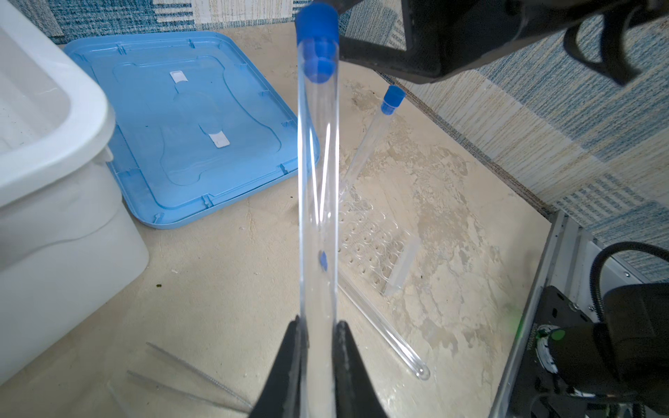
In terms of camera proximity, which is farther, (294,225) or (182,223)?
(294,225)

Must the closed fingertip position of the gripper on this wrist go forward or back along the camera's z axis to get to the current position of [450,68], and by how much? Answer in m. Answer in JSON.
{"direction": "forward", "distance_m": 0.026}

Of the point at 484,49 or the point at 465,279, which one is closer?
the point at 484,49

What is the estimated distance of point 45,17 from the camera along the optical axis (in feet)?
1.152

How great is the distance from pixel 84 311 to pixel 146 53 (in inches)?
14.71

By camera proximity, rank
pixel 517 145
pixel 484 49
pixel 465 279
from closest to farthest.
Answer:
1. pixel 484 49
2. pixel 465 279
3. pixel 517 145

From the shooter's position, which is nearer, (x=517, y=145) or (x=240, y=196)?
(x=240, y=196)

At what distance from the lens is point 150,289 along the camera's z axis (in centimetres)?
22.3

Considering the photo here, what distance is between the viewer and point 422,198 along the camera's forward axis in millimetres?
387

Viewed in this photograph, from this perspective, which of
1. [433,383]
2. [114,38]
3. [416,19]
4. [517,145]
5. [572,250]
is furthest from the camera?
[517,145]

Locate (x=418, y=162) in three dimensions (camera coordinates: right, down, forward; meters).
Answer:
(0.180, -0.068, 0.433)

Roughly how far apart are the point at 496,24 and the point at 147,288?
0.993 feet

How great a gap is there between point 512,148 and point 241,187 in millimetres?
543

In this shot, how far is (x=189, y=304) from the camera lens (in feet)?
0.738

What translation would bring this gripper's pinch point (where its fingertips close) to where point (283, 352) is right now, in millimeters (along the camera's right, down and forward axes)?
(-11, -6, -19)

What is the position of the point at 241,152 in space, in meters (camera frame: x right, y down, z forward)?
(-0.110, -0.064, 0.327)

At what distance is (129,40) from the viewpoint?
0.377 m

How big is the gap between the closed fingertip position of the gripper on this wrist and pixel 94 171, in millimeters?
135

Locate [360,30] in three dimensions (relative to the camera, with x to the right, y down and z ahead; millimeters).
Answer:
(106, -426, 622)

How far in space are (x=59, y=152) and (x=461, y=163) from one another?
54.1cm

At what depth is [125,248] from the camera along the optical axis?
0.183 m

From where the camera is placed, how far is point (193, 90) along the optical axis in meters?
0.364

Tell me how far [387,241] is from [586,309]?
331 mm

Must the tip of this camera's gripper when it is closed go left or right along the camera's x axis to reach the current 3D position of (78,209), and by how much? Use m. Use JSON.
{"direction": "left", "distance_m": 0.125}

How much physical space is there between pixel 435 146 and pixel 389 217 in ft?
0.739

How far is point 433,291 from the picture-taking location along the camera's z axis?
0.302 m

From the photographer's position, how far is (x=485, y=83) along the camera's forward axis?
477mm
